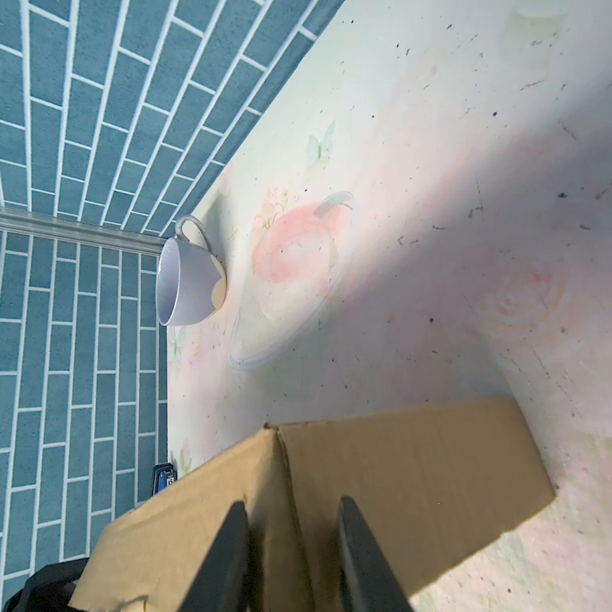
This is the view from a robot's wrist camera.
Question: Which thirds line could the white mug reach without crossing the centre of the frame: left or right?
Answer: left

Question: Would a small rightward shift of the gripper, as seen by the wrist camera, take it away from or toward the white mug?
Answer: away from

